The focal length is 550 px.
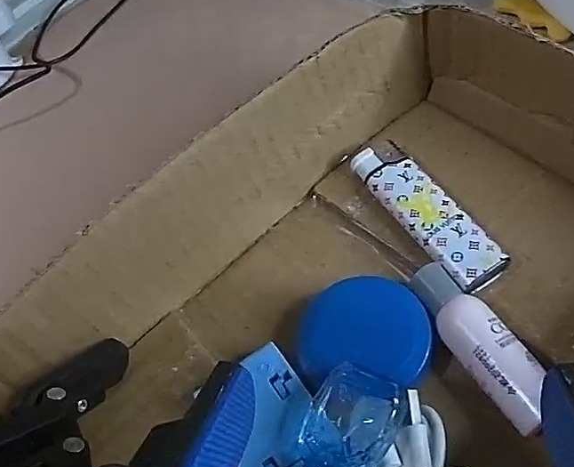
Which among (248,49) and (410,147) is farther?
(248,49)

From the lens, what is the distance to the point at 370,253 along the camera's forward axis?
0.227 meters

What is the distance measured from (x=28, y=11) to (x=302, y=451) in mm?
465

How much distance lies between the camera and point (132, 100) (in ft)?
1.110

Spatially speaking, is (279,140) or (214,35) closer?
(279,140)

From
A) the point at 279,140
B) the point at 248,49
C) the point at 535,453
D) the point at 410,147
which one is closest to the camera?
the point at 535,453

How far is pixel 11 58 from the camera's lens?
41.1 centimetres

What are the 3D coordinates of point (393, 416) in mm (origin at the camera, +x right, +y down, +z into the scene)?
(32, 58, 166)

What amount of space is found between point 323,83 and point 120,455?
17.5 centimetres

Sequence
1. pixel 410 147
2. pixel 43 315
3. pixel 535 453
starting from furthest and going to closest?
pixel 410 147
pixel 43 315
pixel 535 453

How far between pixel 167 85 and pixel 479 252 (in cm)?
22.9

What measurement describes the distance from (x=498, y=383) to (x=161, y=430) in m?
0.118

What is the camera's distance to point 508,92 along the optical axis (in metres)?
0.227

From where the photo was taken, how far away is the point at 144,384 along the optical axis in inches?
8.49

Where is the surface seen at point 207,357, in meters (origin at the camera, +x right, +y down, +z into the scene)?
(-0.033, 0.049, 0.216)

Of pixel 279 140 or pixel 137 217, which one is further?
pixel 279 140

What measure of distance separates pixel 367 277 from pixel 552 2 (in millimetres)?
205

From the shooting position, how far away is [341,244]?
234 millimetres

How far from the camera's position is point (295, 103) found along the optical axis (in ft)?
0.728

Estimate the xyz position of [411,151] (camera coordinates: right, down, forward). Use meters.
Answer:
(0.058, -0.038, 0.250)

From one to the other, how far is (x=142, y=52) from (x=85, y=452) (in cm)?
29.5

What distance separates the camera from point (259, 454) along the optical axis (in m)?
0.181

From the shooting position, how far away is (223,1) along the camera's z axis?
38.5 centimetres
